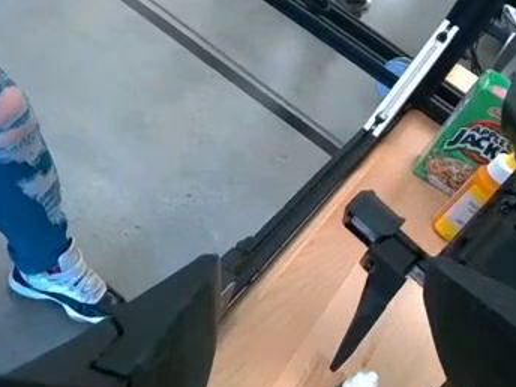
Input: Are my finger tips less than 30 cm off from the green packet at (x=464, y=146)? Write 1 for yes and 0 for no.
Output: 0
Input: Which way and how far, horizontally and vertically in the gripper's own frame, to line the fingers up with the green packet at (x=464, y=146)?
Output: right: 16.7 cm, down: 6.7 cm
